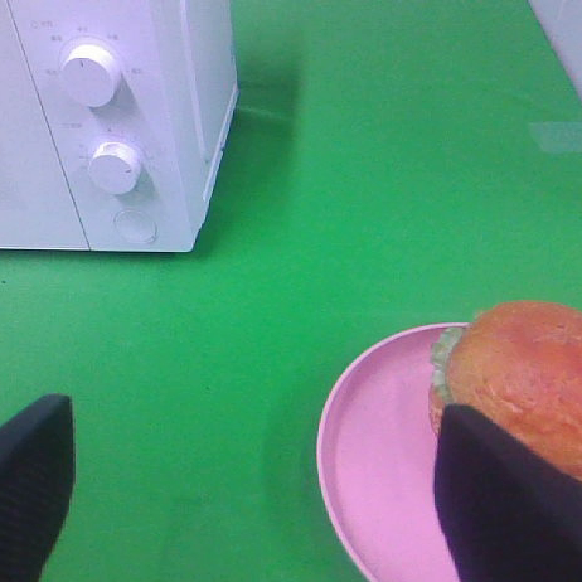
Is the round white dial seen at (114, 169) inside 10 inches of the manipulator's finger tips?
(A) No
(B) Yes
(A)

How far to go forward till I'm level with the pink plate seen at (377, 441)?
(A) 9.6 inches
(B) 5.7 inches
(A)

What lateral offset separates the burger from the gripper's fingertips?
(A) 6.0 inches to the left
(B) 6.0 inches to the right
(B)

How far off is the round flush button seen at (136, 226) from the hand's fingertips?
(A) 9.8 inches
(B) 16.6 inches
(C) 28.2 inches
(B)

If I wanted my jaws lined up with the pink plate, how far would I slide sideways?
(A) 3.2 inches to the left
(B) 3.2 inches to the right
(B)

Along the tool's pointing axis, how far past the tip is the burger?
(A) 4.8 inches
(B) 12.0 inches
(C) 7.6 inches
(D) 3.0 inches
(C)

